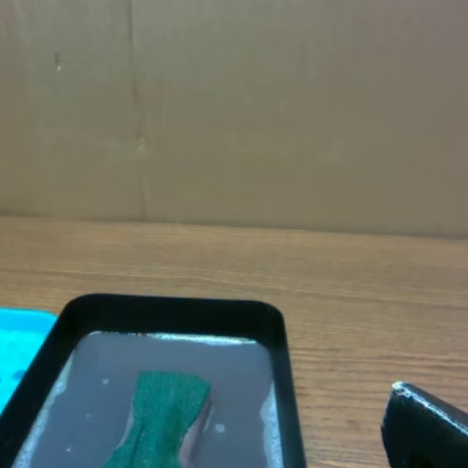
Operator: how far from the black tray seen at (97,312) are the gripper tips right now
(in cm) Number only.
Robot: 31.7
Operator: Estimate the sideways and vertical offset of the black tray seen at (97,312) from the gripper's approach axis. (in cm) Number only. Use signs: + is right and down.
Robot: [-6.9, 15.4]
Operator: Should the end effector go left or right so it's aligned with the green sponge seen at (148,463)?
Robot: left
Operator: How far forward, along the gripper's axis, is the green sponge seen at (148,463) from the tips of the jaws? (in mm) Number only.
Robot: 118
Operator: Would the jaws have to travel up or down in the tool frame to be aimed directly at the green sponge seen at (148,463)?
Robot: down
